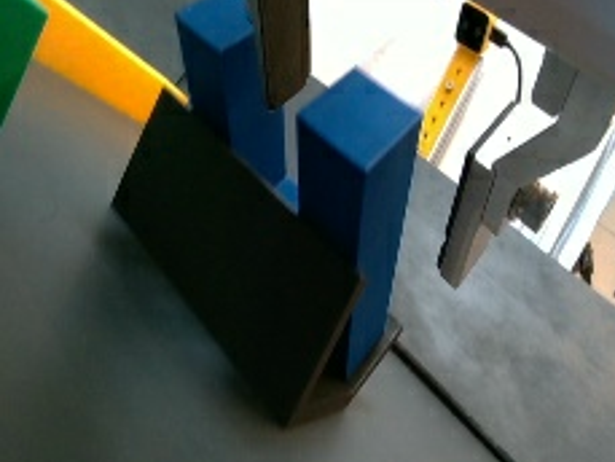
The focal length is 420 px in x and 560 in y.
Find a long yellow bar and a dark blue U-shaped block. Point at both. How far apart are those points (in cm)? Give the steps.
Long yellow bar: pixel (73, 44), depth ≈ 32.1 cm
Dark blue U-shaped block: pixel (355, 143), depth ≈ 13.1 cm
Difference across the image ≈ 22.8 cm
Depth difference = 32.1 - 13.1 = 19.0 cm
Straight-line distance = √(difference across the image² + depth difference²) = √(22.8² + 19.0²) = 29.7 cm
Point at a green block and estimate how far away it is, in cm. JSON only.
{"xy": [22, 20], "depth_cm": 14.9}
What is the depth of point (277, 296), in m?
0.155
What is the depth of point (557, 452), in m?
0.332
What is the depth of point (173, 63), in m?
0.539
